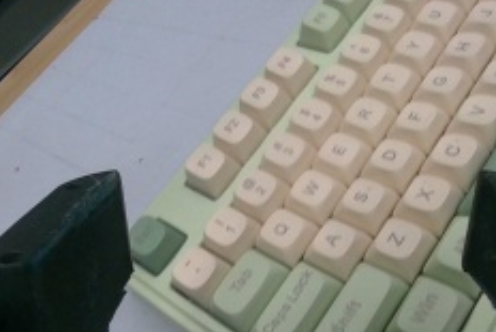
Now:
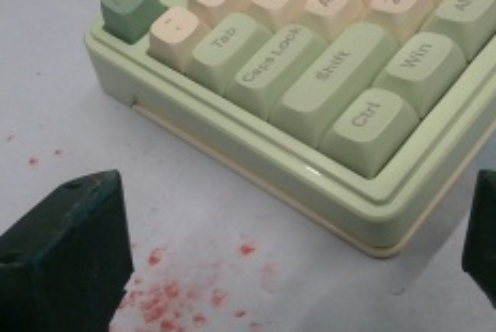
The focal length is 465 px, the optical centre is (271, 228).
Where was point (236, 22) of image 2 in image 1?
[251, 262]
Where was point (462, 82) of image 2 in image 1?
[472, 328]
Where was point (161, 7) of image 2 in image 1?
[181, 236]
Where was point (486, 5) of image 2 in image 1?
hidden
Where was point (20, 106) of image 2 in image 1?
hidden
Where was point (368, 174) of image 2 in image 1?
out of view
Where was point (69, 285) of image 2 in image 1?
on the gripper
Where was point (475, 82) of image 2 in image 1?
[484, 328]
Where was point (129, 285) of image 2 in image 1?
out of view
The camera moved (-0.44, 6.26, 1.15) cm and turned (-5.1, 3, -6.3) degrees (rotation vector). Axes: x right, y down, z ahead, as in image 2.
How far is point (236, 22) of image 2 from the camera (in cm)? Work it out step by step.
Same point in image 1: (251, 262)
Lens distortion: small
Corrected for the turn = (251, 262) rotated by (5.1, -3, 6.3) degrees = (225, 217)
Parallax in y = 217 - 22 = 195 px
Pixels from centre = 217 - 228 = -11 px
Depth = (focal length * move down - pixels from centre * move ahead) / parallax = (465 * 6.26 - (-11) * 1.15) / 195 = (2910.9 - (-12.65)) / 195 = 2923.55 / 195 = 15.0 cm
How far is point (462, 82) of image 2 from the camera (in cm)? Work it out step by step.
Same point in image 1: (472, 328)
Lens distortion: small
Corrected for the turn = (472, 328) rotated by (5.1, -3, 6.3) degrees = (431, 303)
Parallax in y = 303 - 82 = 221 px
Pixels from centre = 303 - 228 = 75 px
Depth = (focal length * move down - pixels from centre * move ahead) / parallax = (465 * 6.26 - 75 * 1.15) / 221 = (2910.9 - 86.25) / 221 = 2824.65 / 221 = 12.8 cm
